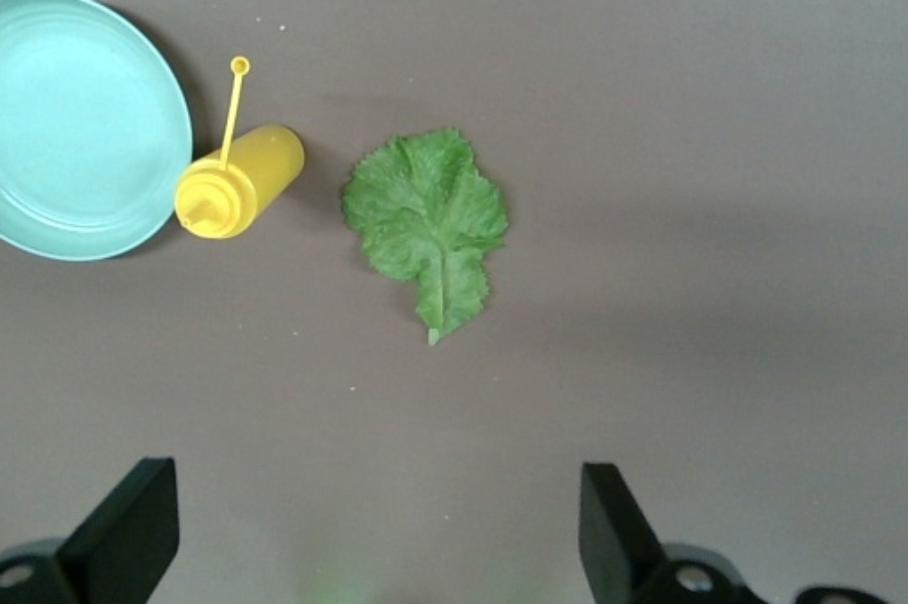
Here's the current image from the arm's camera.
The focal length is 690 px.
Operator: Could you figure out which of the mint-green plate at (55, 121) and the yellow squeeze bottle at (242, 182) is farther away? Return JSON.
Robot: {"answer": "mint-green plate"}
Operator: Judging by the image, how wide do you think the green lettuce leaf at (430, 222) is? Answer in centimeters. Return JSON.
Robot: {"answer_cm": 11.2}
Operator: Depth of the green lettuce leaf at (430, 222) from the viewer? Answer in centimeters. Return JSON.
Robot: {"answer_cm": 52.4}
